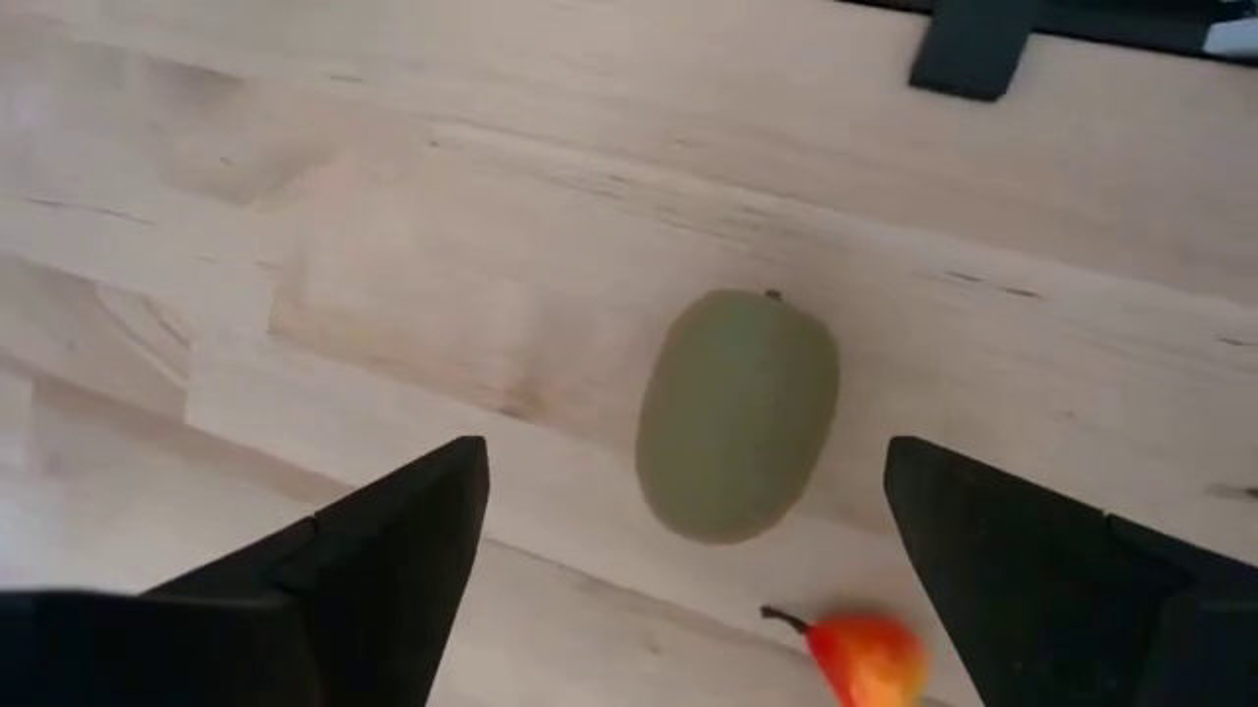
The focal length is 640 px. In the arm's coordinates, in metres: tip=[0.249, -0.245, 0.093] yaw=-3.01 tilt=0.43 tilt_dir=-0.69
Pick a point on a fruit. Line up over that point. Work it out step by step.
Fruit: at (736, 419)
Going straight down, the gripper lands at: (736, 429)
Error right in the picture ≈ 0.000 m
Error up in the picture ≈ 0.003 m
Picture right, in the arm's axes = (cos(yaw), sin(yaw)) = (cos(-3.01), sin(-3.01)) = (-0.991, -0.131)
Picture up, in the arm's axes = (-sin(yaw), cos(yaw)) = (0.131, -0.991)
Move = error right · picture right + error up · picture up = 0.000 · (-0.991, -0.131) + 0.003 · (0.131, -0.991) = (0.000, -0.003) m
Goal = tip + move = (0.249, -0.245) + (0.000, -0.003) = (0.249, -0.248) m
Length of the move = √(0.000² + (-0.003)²) = 0.003 m
Lined up to begin with (within 0.02 m)? 0.003 < 0.02, so yes
